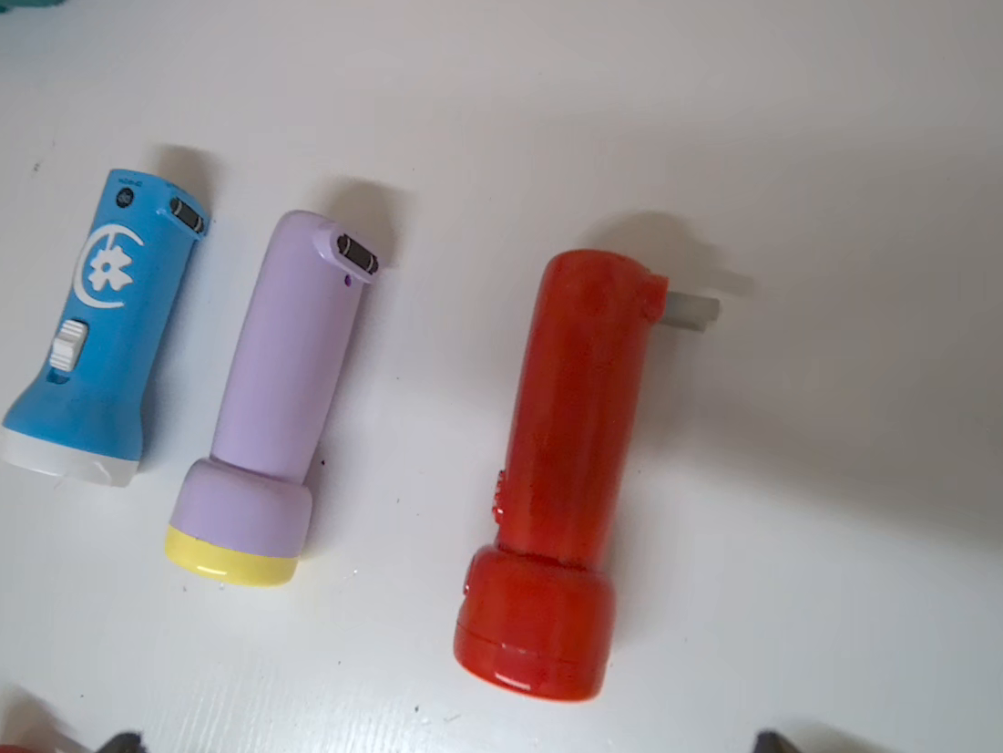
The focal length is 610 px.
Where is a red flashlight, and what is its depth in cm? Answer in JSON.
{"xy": [538, 596], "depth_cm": 17.2}
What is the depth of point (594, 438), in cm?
18.3
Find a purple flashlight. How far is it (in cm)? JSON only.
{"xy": [241, 517], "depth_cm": 20.5}
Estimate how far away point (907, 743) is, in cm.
17.4
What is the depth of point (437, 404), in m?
0.226
